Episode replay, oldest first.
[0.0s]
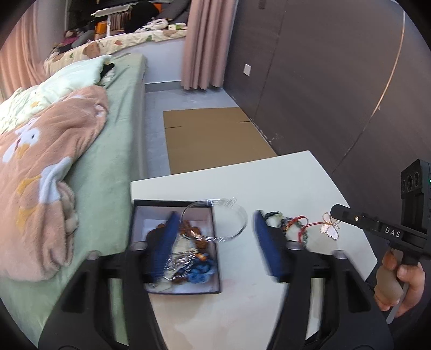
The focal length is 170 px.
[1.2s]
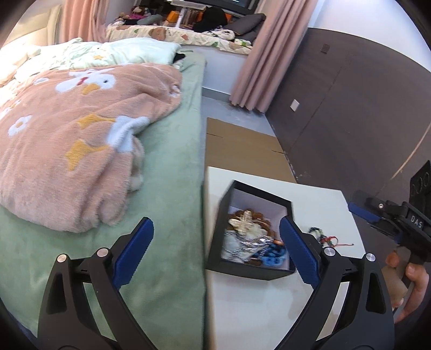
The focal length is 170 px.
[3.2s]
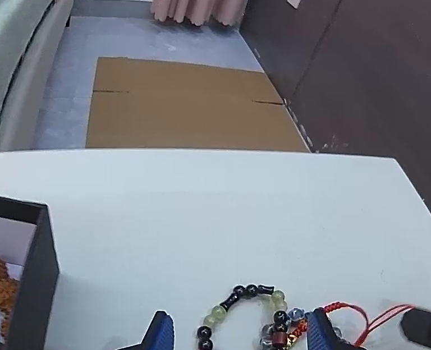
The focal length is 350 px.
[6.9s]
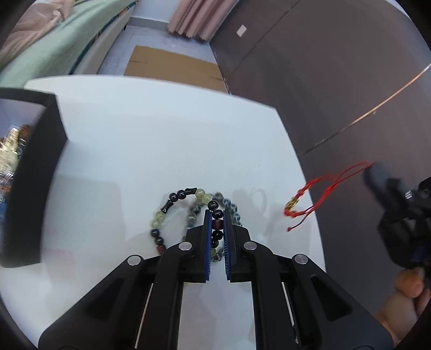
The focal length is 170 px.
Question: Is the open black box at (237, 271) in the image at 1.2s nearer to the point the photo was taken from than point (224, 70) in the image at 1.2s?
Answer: Yes.

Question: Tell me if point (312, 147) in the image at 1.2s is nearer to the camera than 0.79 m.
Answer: No.

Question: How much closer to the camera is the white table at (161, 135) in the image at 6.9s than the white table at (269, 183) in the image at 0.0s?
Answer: 0.16 m.

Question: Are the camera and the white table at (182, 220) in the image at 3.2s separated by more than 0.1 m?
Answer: Yes.

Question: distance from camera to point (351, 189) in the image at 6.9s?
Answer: ~0.44 m.

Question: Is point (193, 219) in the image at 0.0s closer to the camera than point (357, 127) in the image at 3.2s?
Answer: Yes.

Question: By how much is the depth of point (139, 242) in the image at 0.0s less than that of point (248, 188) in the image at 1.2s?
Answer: 0.16 m.

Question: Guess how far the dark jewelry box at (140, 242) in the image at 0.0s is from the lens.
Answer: ~0.08 m.

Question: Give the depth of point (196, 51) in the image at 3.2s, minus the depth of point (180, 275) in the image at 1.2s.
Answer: 1.25 m.

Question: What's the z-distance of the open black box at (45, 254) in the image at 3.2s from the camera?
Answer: ~0.14 m.

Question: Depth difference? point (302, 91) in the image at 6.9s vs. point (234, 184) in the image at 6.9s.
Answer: ~0.41 m.

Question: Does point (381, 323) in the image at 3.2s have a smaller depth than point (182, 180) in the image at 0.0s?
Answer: Yes.

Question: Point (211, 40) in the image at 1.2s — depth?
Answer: ~1.20 m.

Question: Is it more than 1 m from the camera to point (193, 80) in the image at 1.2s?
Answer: No.

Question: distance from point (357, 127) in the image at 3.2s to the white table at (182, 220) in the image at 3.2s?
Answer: ~0.82 m.

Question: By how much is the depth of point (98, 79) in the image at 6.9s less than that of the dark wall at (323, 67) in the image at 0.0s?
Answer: 0.42 m.

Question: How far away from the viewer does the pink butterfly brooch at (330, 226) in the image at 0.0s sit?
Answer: ~0.18 m.

